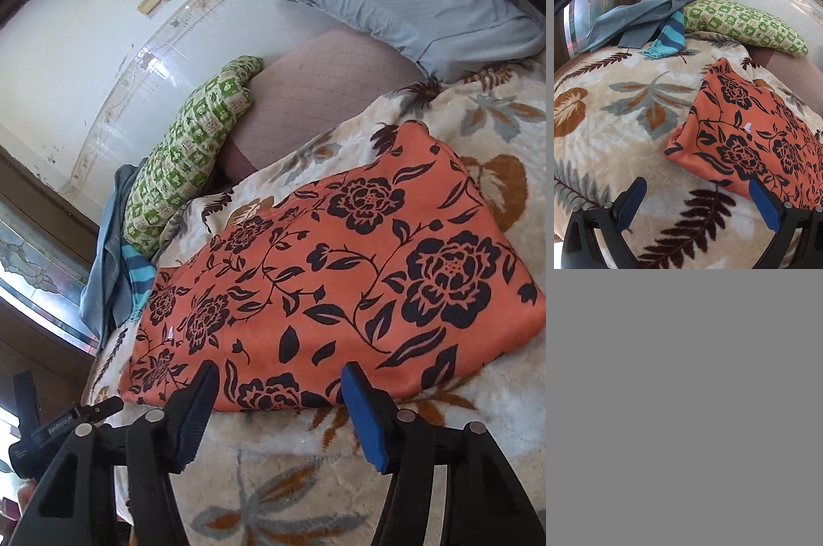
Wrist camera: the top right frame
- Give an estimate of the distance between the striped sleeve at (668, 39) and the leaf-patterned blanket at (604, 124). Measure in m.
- Roughly 0.311 m.
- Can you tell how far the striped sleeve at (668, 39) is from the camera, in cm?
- Looks like 29.9 cm.
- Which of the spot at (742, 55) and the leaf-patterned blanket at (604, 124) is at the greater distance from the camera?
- Looks like the spot at (742, 55).
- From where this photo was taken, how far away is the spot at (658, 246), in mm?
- It's roughly 97 mm from the lens.
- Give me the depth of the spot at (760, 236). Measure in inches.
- That's 4.6 in.
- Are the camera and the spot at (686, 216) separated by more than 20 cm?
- no
